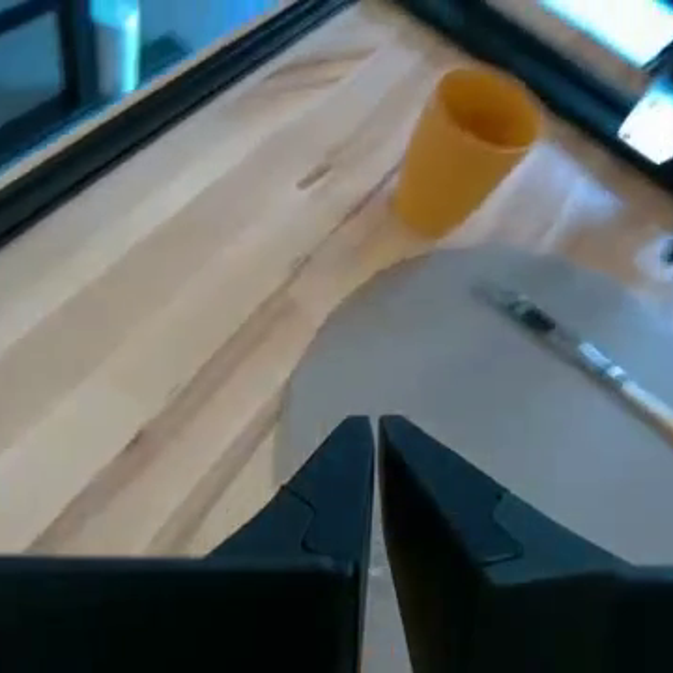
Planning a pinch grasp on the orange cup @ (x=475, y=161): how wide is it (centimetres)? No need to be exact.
approximately 7 cm
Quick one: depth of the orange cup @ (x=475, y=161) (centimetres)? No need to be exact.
approximately 38 cm
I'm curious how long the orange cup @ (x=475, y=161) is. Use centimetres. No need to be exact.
approximately 12 cm
